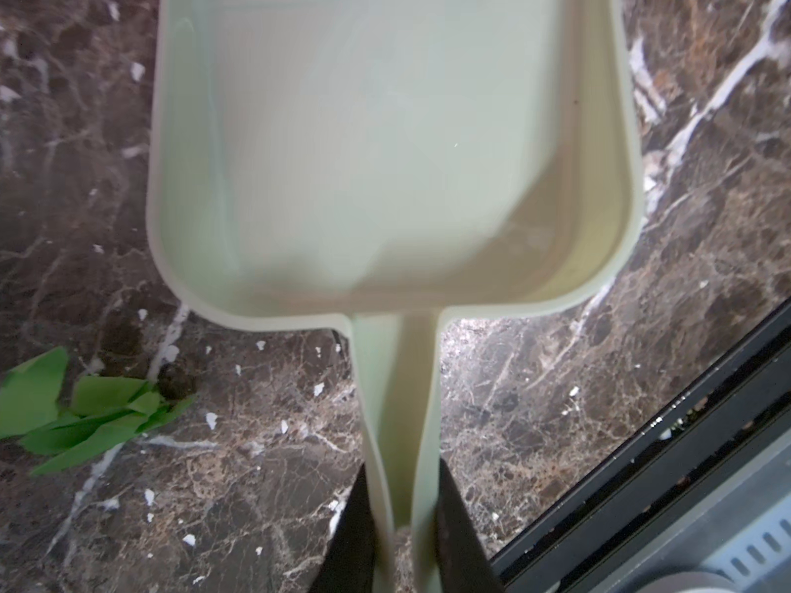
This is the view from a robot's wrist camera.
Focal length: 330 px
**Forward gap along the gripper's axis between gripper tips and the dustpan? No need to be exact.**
2 inches

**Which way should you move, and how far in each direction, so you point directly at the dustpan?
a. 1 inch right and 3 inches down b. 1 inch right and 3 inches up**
b

